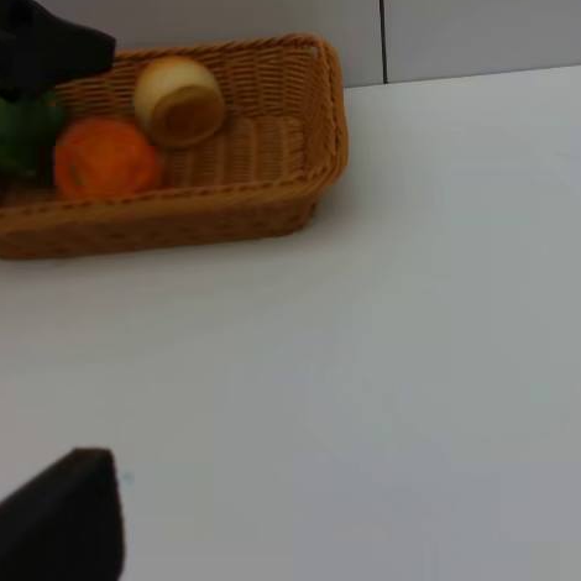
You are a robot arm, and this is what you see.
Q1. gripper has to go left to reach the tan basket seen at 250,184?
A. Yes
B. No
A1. A

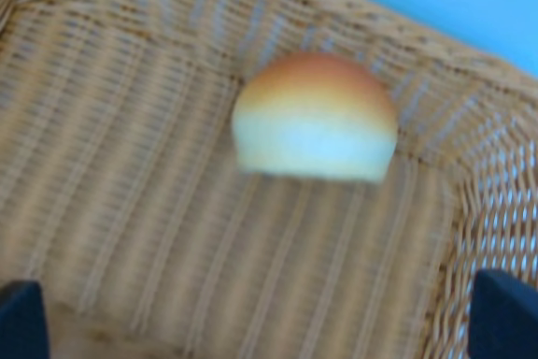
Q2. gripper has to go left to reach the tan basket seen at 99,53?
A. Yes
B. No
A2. A

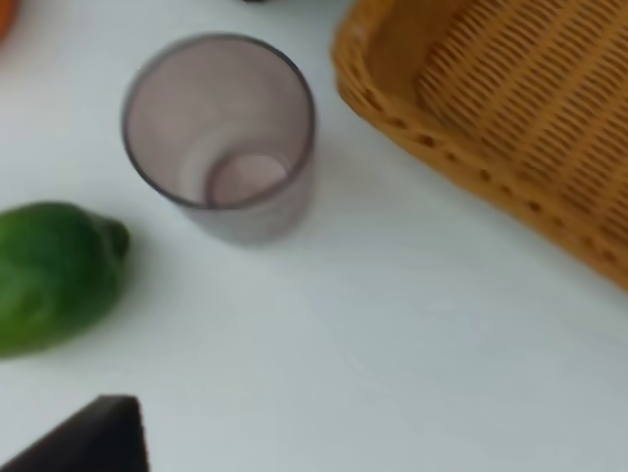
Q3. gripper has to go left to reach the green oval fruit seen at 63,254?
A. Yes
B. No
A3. A

